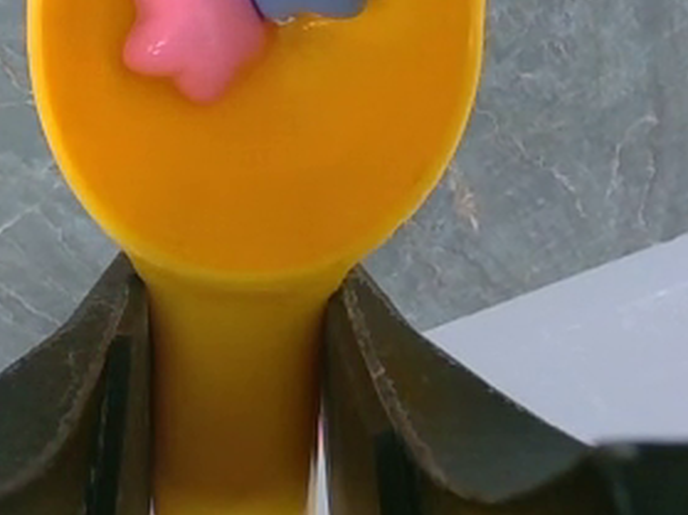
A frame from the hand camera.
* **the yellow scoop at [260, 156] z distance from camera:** 12.3cm
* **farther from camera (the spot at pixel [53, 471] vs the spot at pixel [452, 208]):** The spot at pixel [452, 208]
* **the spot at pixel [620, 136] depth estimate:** 49.5cm
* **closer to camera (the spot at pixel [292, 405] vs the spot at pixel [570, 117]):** The spot at pixel [292, 405]
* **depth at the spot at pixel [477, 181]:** 48.2cm
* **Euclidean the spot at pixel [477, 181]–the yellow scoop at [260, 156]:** 36.8cm
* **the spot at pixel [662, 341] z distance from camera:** 60.1cm
